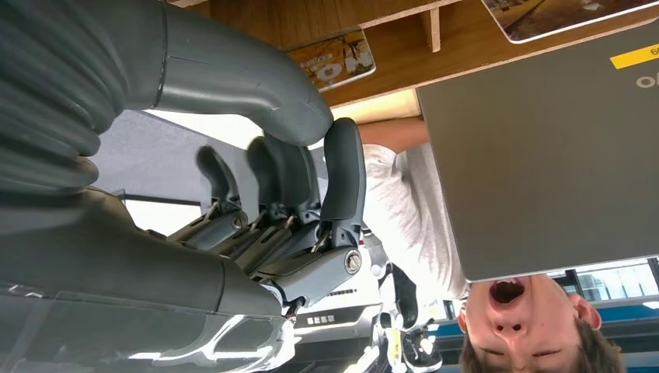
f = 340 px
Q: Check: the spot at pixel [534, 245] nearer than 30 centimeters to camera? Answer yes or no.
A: Yes
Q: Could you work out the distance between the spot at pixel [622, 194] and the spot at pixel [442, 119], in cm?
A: Around 13.8 centimeters, point to point.
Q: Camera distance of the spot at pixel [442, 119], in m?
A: It's about 0.296 meters away.
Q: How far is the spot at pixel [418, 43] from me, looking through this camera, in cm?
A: 16.3 centimeters or so.
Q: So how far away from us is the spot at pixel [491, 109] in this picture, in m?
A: 0.282 meters from the camera.
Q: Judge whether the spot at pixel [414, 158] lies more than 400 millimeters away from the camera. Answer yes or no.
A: Yes
